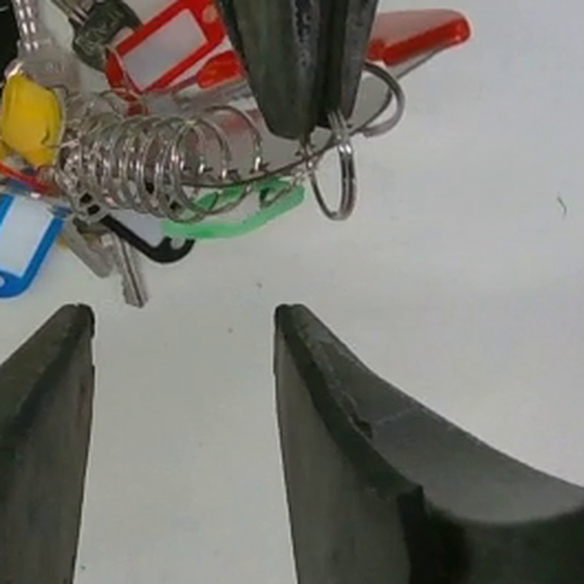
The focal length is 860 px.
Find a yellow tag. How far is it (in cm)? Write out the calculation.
Position in the image: (31, 111)
Edge pixels: (24, 159), (37, 83)
Apparent size = sqrt((37 - 24)**2 + (159 - 83)**2) = 77 px
True size ~ 2.3 cm
Distance from the camera = focal length * true size / apparent size = 860 * 2.3 / 77 = 25.7 cm
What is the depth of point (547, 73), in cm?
34.4
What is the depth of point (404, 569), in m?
0.06
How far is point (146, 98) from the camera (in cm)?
28.4
